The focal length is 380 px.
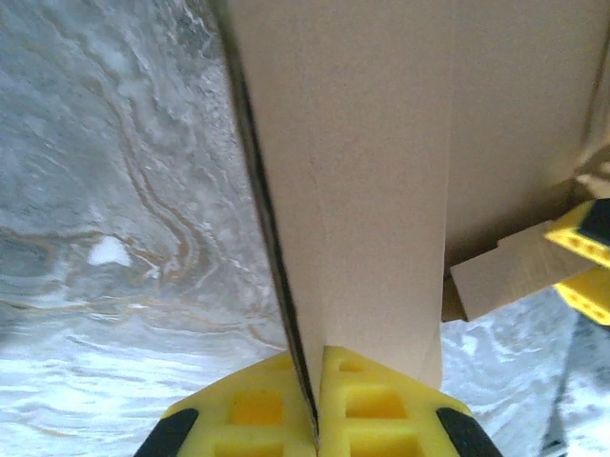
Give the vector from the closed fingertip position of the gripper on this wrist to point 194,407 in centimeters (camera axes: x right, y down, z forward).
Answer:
(-2.1, -0.4, -2.9)

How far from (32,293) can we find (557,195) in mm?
398

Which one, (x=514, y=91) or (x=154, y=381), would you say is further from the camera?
(x=514, y=91)

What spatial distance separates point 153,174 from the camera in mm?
218

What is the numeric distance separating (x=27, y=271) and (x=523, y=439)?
61.3 centimetres

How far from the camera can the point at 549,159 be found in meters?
0.313

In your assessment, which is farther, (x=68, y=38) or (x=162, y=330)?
(x=162, y=330)

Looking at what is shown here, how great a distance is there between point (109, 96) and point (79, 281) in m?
0.104

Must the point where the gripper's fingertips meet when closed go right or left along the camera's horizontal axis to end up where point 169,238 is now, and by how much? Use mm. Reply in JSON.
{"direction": "left", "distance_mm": 88}

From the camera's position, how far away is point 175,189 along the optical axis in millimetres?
226

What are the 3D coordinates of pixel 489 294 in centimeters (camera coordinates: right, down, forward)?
(14.5, 5.3, 29.9)

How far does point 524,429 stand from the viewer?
20.10 inches

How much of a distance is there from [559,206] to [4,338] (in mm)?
421

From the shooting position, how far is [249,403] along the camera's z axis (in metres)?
0.071

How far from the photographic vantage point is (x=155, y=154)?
216 millimetres

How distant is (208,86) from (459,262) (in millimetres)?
232

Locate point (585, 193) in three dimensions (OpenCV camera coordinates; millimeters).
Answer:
(245, -31, 329)

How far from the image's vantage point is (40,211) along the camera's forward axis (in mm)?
194

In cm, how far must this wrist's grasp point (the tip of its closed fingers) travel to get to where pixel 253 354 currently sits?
19.6

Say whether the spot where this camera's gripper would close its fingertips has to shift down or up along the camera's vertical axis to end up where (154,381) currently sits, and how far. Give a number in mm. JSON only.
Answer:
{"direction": "down", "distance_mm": 65}

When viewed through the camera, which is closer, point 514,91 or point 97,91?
point 97,91

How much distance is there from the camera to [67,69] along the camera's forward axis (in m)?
0.188

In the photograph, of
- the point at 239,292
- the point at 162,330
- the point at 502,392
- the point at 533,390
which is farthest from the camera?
the point at 533,390

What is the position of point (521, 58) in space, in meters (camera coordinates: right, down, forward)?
(0.154, -0.124, 0.269)

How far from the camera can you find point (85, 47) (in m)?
0.189

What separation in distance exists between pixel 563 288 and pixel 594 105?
0.525 ft

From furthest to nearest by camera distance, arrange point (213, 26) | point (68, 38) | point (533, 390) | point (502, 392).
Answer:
point (533, 390) → point (502, 392) → point (213, 26) → point (68, 38)
